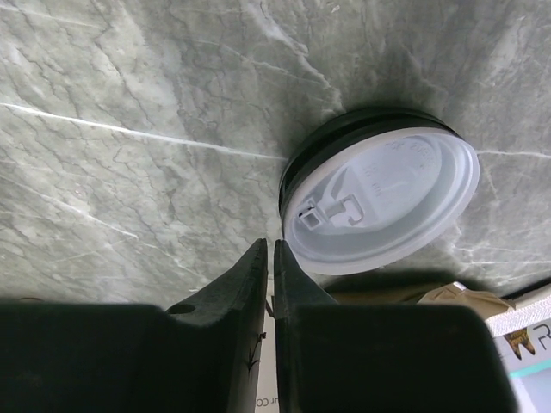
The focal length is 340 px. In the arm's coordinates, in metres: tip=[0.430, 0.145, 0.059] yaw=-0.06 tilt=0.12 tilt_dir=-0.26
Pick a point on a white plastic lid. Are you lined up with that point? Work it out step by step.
White plastic lid: pixel (375, 202)
Going straight down, the gripper lands at: (262, 175)
Error right in the image ≈ 0.058 m
Error up in the image ≈ -0.011 m
Image right, in the arm's axes = (cos(yaw), sin(yaw)) = (cos(-0.06), sin(-0.06)) = (0.998, -0.060)
Image up, in the arm's axes = (-sin(yaw), cos(yaw)) = (0.060, 0.998)
Move = error right × image right + error up × image up = 0.058 × (0.998, -0.060) + (-0.011) × (0.060, 0.998) = (0.057, -0.014) m
Goal = tip + move = (0.430, 0.145) + (0.057, -0.014) = (0.487, 0.131) m
Distance to move = √(0.057² + (-0.014)²) = 0.059 m
Lined up (within 0.02 m)? 0.059 ≥ 0.02, so no
